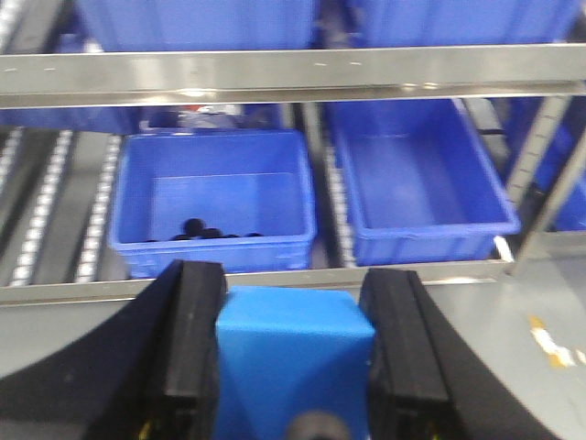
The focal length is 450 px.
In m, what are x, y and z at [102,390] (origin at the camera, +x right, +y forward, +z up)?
(-0.025, 0.064, -0.027)

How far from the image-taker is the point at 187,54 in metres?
0.600

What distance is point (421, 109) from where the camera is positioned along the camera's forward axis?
1.260 metres

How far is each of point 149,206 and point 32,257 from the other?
296 mm

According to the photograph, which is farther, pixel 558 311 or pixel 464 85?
pixel 558 311

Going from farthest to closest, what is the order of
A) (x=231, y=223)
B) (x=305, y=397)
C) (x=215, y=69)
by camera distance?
(x=231, y=223) → (x=215, y=69) → (x=305, y=397)

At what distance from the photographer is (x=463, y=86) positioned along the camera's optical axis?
72.3 cm

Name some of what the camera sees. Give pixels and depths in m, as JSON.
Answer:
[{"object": "blue block", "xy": [293, 358], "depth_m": 0.100}]

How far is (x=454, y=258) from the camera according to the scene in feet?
3.677

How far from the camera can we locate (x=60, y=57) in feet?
2.052

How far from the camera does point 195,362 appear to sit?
82 mm

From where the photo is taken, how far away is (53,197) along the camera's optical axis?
120.1 centimetres

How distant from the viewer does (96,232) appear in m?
1.187

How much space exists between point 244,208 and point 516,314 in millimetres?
764

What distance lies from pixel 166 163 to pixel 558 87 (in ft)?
2.893

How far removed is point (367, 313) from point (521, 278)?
1.381 meters

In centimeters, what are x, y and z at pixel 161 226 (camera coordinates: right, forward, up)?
(-31.6, 118.8, -7.1)

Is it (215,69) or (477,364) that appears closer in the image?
(477,364)
